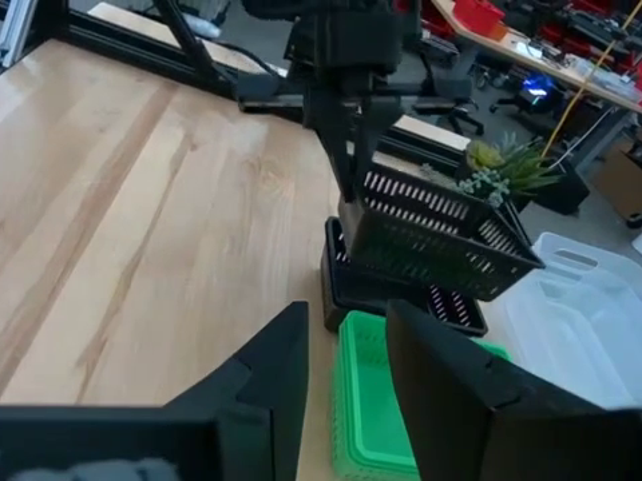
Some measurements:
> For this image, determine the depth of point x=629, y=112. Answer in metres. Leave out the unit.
2.736
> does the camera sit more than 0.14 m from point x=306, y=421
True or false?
True.
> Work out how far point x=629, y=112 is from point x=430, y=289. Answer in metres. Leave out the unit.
2.991
